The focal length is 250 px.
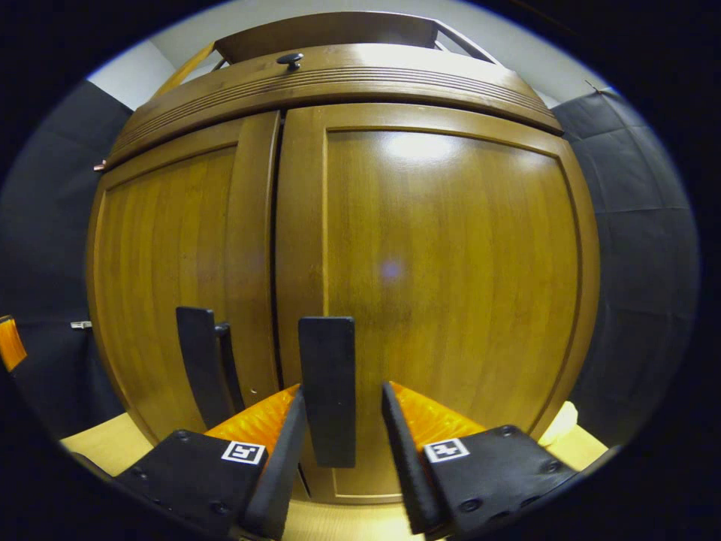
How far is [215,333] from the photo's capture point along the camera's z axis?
0.116m

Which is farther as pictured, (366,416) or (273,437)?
(366,416)

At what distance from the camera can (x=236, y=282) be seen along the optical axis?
0.148 m

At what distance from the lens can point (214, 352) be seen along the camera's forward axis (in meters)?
0.114

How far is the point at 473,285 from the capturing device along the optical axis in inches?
5.72

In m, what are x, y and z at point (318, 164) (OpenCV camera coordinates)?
(-0.027, -0.080, 0.145)

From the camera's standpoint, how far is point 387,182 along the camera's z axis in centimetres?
14.6

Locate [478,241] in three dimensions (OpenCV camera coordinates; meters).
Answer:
(0.078, -0.022, 0.145)

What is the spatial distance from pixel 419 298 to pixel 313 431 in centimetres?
11.5

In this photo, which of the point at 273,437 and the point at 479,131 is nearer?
the point at 273,437

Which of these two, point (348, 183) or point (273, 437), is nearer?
point (273, 437)

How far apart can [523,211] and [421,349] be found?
13.4 cm

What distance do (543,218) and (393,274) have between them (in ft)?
0.432

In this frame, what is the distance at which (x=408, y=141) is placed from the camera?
145 mm

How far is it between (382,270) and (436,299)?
4.0 cm

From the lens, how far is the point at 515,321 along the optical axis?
145mm

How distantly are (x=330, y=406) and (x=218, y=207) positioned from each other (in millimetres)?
167

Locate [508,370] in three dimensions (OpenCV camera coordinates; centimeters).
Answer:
(11.6, 8.5, 14.5)

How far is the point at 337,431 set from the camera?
0.112 metres

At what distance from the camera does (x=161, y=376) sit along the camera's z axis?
14.6cm

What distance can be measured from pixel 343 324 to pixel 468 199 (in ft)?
0.397
